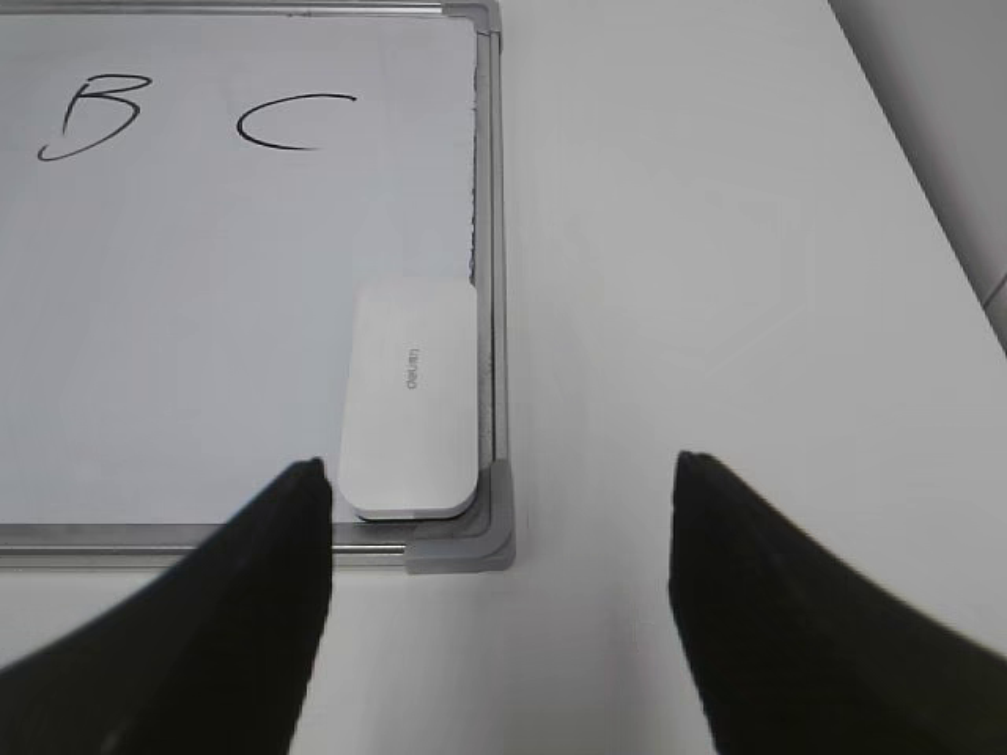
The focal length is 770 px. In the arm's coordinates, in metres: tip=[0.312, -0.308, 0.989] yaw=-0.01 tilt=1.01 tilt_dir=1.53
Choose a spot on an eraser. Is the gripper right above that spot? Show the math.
Eraser: pixel (411, 398)
Going straight down, the gripper lands at: (468, 724)
Gap right in the picture: about -0.028 m
Gap up in the picture: about 0.135 m
Picture right, in the arm's axes = (cos(yaw), sin(yaw)) = (cos(-0.01), sin(-0.01)) = (1.000, -0.010)
Picture up, in the arm's axes = (-sin(yaw), cos(yaw)) = (0.010, 1.000)
Move = gap right * picture right + gap up * picture up = -0.028 * (1.000, -0.010) + 0.135 * (0.010, 1.000) = (-0.027, 0.135) m
Goal = tip + move = (0.312, -0.308) + (-0.027, 0.135) = (0.285, -0.173) m
Length of the move = sqrt((-0.027)^2 + 0.135^2) = 0.138 m
Lined up (within 0.02 m)? 0.138 >= 0.02, so no
